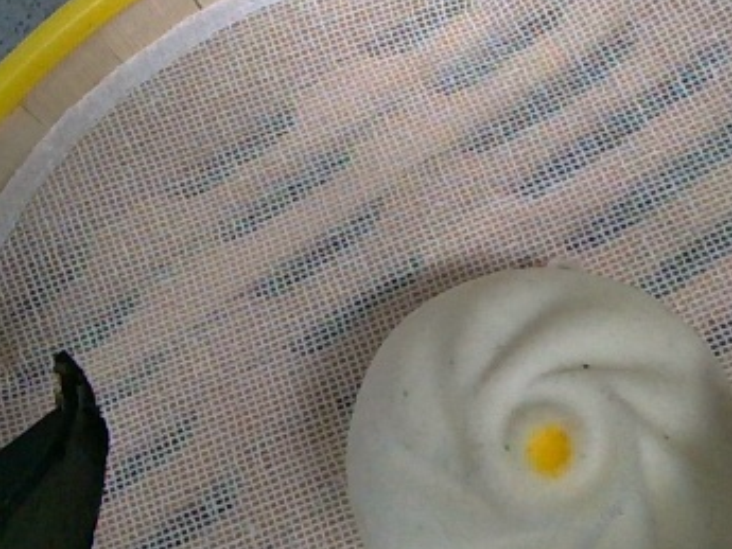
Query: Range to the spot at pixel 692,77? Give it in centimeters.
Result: 15.6 cm
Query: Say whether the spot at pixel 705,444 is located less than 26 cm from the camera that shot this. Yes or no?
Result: yes
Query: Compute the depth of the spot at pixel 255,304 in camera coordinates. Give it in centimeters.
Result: 15.7 cm
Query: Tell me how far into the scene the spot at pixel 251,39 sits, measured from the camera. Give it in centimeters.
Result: 15.7 cm
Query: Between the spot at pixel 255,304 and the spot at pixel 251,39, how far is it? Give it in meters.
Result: 0.049 m
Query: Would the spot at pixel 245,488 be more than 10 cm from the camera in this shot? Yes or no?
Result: yes
